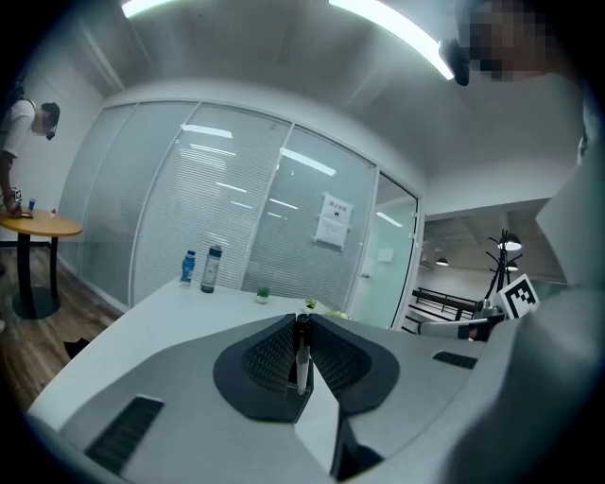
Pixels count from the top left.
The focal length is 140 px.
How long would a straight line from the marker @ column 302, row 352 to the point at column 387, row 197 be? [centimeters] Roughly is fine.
About 212 centimeters.
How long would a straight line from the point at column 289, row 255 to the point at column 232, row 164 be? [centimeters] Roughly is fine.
About 100 centimeters.
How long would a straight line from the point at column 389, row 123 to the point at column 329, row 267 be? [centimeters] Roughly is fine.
About 242 centimeters.
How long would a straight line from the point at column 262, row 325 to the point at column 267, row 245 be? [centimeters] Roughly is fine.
About 116 centimeters.
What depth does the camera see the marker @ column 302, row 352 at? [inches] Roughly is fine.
About 4 inches.
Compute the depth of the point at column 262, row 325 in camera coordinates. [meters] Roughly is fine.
About 0.08 meters.
